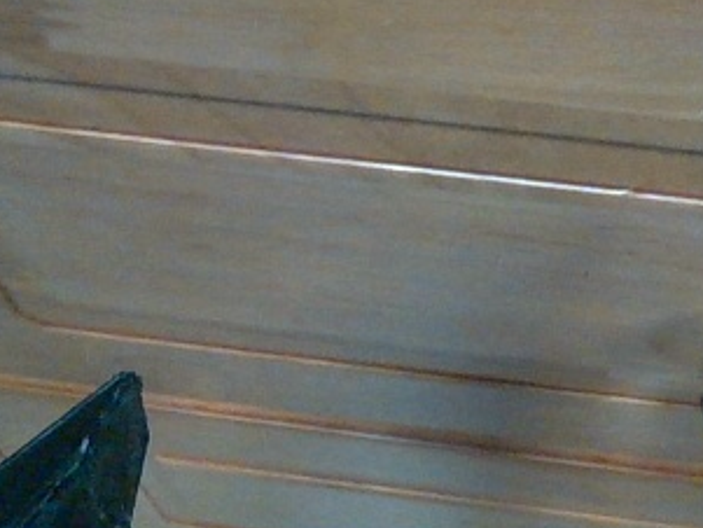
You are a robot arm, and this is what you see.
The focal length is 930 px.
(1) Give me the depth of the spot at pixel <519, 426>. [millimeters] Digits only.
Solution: 206
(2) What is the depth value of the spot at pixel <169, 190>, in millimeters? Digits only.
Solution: 145
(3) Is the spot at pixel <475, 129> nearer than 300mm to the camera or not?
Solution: Yes.
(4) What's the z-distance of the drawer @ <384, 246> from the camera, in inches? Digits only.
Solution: 5.8
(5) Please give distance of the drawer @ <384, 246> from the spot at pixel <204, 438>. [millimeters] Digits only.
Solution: 117
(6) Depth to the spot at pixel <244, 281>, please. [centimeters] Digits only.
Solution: 16.7
